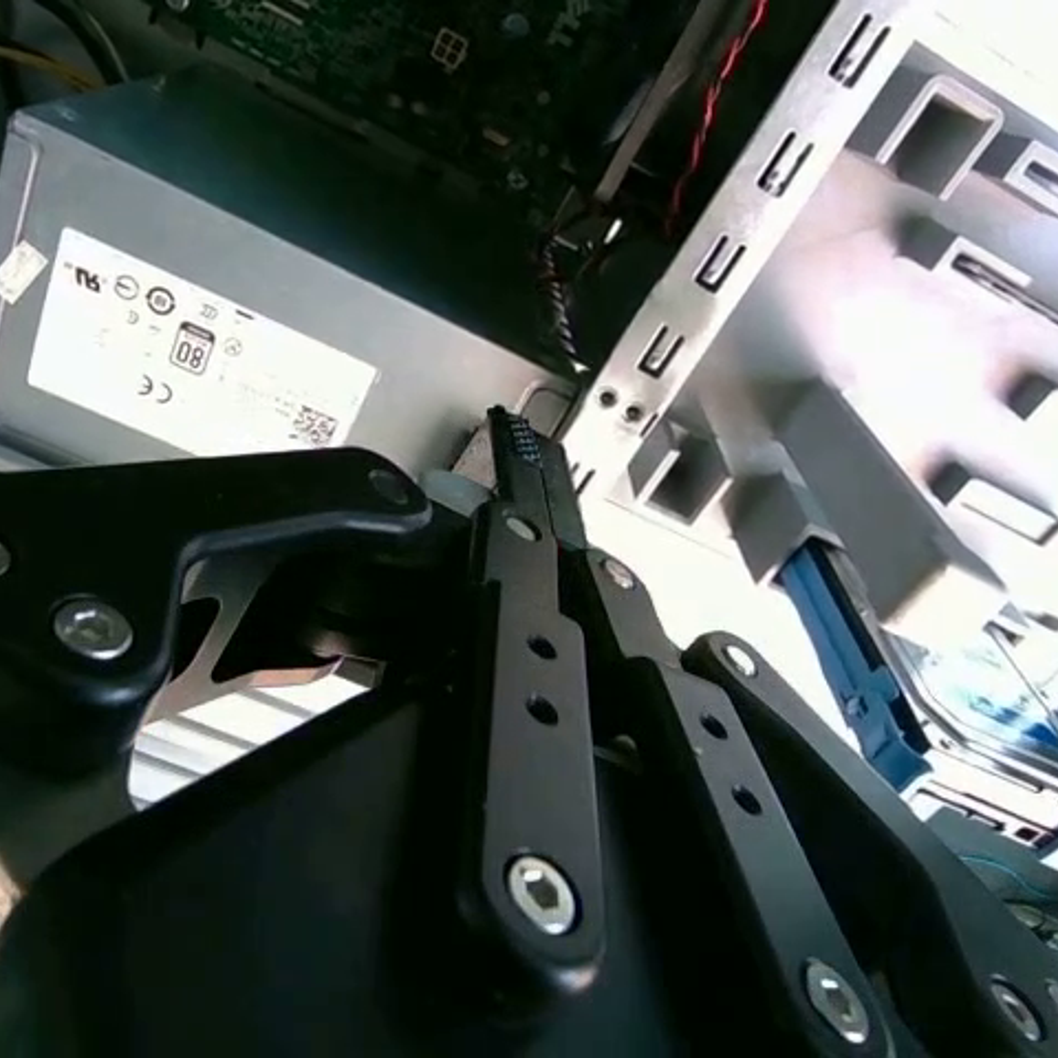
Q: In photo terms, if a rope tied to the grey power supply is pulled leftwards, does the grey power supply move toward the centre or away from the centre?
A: away from the centre
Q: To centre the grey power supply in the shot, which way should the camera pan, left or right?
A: left
